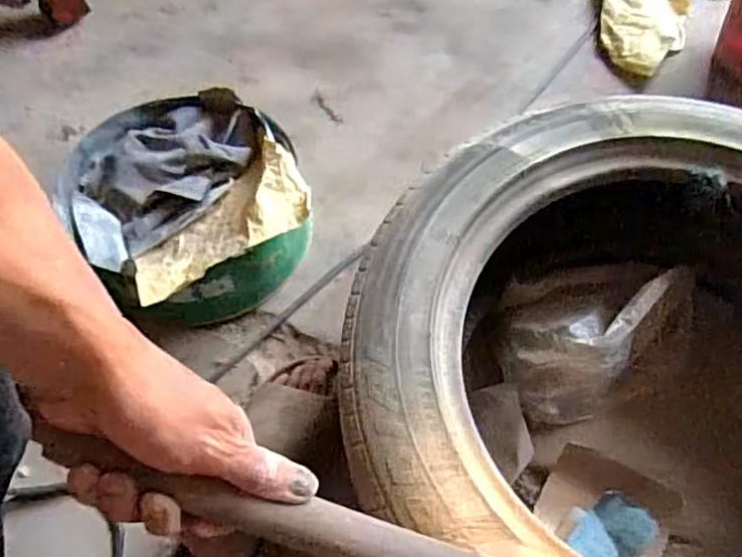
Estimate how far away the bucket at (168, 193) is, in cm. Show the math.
Edges: (60, 207), (311, 207)
True span ≈ 29.6 cm
Apparent span = 311 − 60 = 251 px
Focal length ≈ 630 px
Depth = focal length × true span / apparent span = 630 × 29.6 / 251 = 74.3 cm
